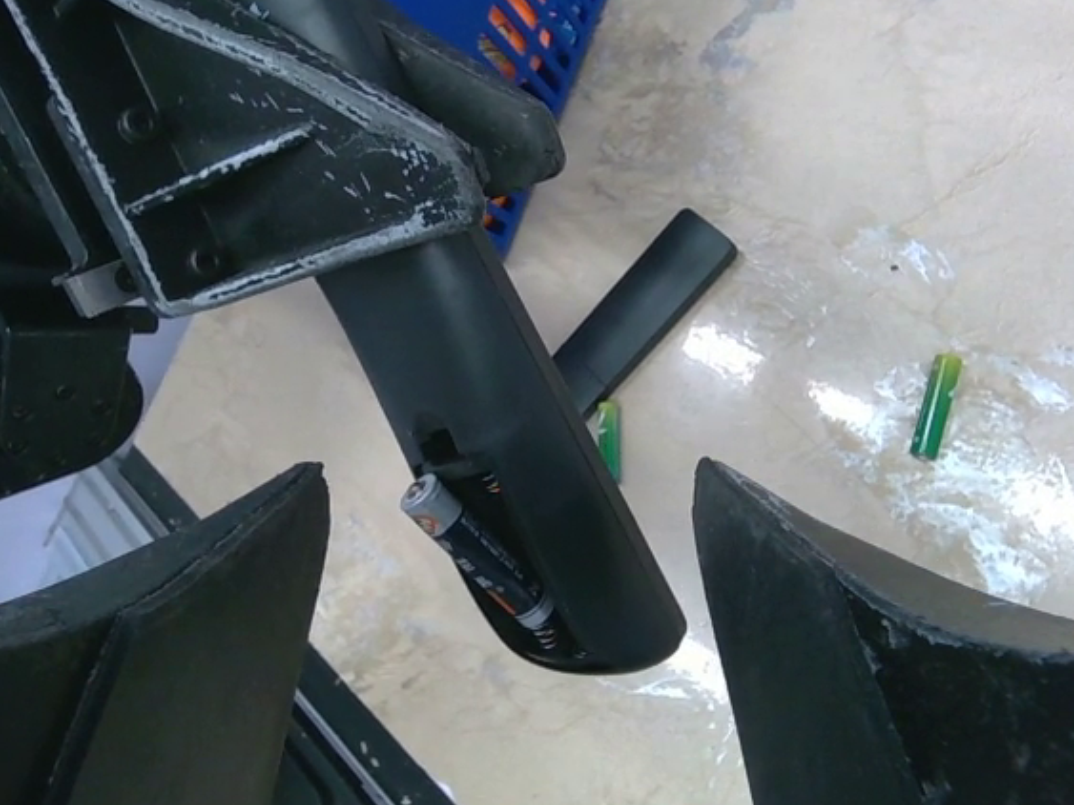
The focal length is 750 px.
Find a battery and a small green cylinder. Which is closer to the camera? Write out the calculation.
Battery: at (430, 500), depth ≈ 15.1 cm
Small green cylinder: at (947, 367), depth ≈ 30.3 cm
Compare the depths: 15.1 < 30.3
Closer to the camera: battery
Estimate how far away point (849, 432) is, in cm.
32.5
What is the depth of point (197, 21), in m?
0.125
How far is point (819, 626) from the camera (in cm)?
8.6
